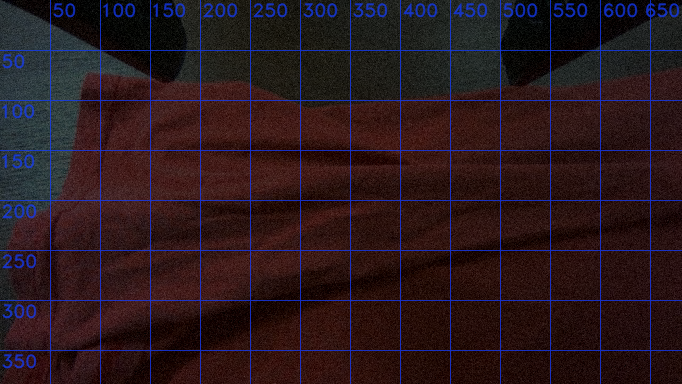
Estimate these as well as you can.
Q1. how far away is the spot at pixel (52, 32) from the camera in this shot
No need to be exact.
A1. Maybe 0.21 m.

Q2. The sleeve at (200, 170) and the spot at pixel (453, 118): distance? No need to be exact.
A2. Around 0.16 m.

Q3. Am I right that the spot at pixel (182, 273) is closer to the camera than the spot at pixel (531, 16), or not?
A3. No

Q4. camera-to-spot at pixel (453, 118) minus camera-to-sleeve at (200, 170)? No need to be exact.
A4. Roughly 0.04 m farther from the camera.

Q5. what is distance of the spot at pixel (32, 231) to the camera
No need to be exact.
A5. Estimated at 0.16 m.

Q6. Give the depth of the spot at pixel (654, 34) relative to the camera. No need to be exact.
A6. I'd estimate 0.30 m.

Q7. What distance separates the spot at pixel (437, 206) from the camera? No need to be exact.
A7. Its depth is about 0.20 m.

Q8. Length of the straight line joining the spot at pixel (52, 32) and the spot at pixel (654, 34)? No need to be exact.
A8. Looks like 0.46 m.

